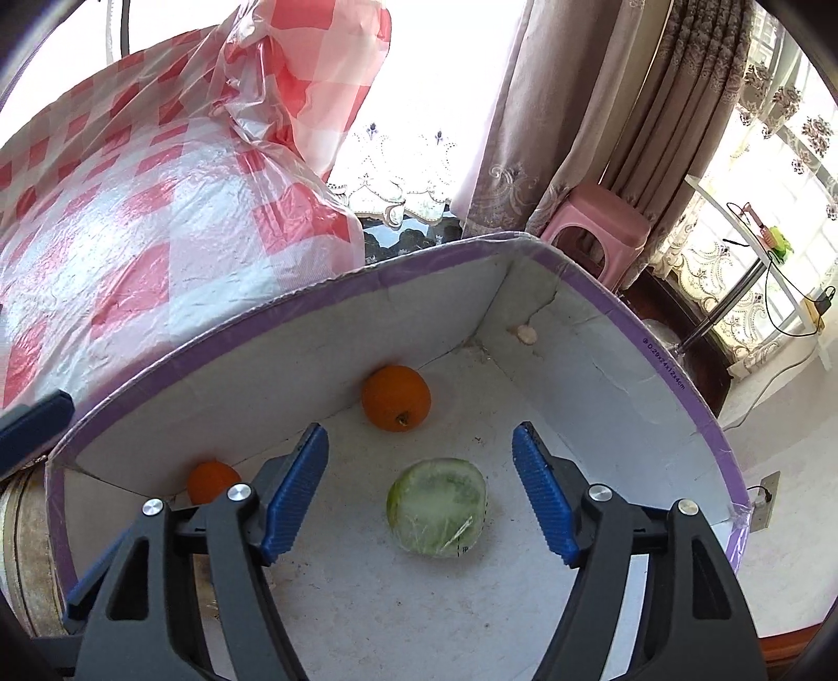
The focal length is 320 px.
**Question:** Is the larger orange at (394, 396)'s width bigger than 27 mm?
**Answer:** Yep.

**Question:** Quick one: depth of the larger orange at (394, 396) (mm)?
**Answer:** Around 195 mm.

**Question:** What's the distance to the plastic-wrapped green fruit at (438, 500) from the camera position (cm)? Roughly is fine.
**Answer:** Around 17 cm.

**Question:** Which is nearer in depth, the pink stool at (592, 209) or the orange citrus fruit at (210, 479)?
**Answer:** The orange citrus fruit.

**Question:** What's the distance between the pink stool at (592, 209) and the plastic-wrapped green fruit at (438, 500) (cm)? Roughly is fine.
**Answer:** Around 91 cm.

